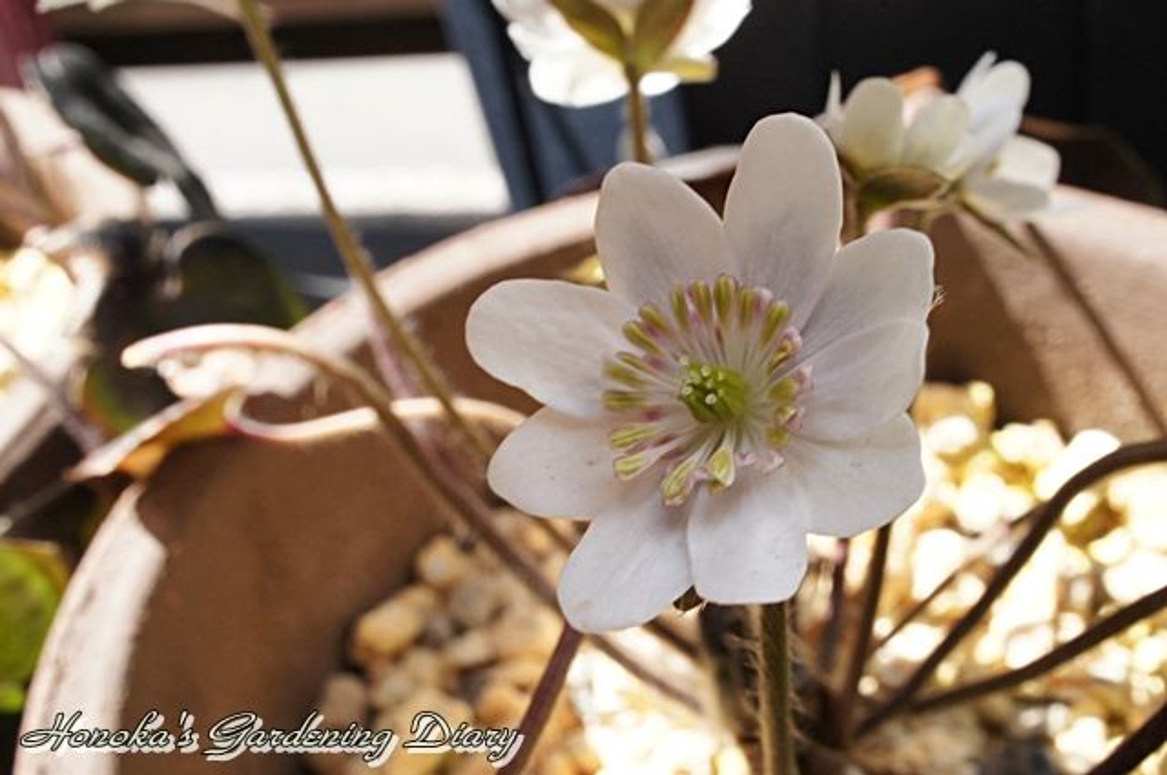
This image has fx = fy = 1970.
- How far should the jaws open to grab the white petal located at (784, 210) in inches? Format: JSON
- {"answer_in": 0.2}
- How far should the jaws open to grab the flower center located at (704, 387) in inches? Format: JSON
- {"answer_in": 0.5}
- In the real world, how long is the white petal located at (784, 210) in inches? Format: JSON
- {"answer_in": 0.4}
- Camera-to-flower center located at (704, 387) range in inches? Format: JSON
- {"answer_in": 4.0}
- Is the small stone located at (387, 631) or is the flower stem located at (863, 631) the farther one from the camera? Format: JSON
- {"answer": "small stone"}
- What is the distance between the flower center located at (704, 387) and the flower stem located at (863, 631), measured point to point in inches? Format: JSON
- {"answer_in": 1.5}
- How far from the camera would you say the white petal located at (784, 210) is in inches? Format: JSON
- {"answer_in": 3.9}
